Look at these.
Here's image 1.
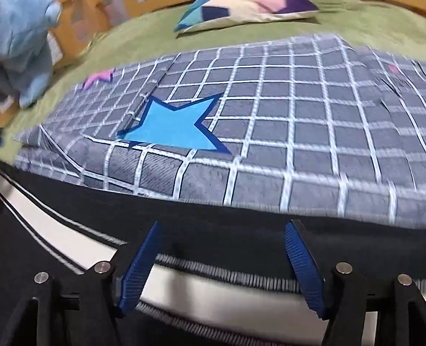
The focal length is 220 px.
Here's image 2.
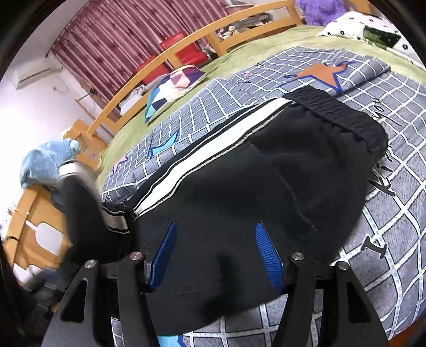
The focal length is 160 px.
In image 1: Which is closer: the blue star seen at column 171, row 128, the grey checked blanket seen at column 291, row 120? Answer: the grey checked blanket
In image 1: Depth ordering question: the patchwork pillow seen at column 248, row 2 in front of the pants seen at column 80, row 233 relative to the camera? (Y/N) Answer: N
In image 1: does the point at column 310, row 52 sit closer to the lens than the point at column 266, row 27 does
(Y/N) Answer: Y
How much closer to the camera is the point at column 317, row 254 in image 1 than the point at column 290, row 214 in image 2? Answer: 6.2cm
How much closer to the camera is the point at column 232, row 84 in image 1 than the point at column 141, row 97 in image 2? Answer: 133.2cm
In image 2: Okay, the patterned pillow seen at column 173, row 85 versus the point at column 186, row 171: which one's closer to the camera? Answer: the point at column 186, row 171
